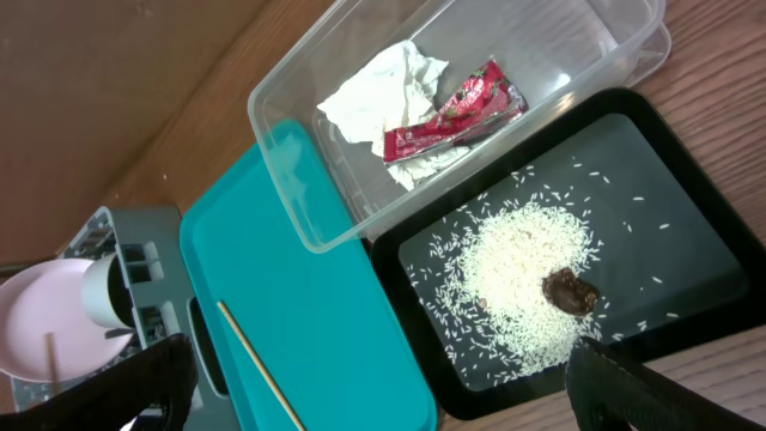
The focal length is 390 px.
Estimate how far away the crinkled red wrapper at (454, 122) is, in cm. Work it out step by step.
Actual size: about 12.2 cm
Endpoints: (398, 162), (511, 83)
Size in pixels = sqrt((511 - 398)^2 + (162 - 83)^2) = 138 px
Distance = focal length * actual size / size in pixels = 390 * 12.2 / 138 = 34.5 cm
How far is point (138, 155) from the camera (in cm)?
69.4
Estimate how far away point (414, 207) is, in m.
0.374
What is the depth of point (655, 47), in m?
0.301
